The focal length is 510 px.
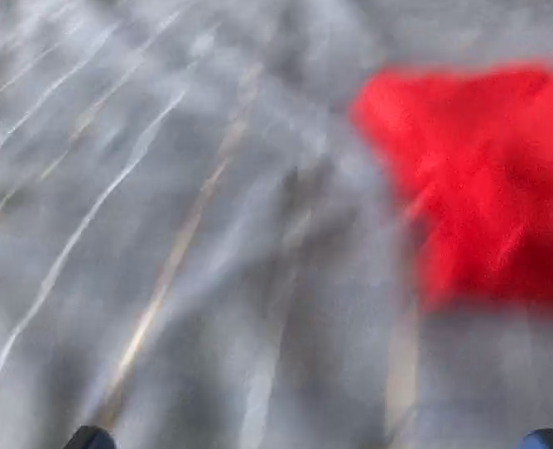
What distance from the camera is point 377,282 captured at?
207mm

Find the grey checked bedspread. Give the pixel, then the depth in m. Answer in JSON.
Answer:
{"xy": [72, 240], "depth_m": 0.217}

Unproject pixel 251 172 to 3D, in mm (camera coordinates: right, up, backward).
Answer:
(-13, 28, -269)

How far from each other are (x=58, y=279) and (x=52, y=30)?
36.8 cm

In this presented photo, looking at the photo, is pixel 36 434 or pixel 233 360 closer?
pixel 36 434

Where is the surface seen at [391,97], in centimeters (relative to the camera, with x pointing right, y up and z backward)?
(7.2, 8.3, -31.7)

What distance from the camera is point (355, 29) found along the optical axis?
0.48m

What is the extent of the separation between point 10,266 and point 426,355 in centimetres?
17.7

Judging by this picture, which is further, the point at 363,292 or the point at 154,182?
the point at 154,182

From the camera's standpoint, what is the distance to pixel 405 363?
174 millimetres

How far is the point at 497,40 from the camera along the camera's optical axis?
1.785 feet

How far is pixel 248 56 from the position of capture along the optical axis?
1.298 ft

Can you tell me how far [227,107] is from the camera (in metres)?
0.32

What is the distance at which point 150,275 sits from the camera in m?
0.20

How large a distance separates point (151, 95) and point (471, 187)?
21.6 centimetres

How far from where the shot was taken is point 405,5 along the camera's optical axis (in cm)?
62.0

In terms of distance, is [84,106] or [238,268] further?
[84,106]

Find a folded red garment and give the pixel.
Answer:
[536, 194]
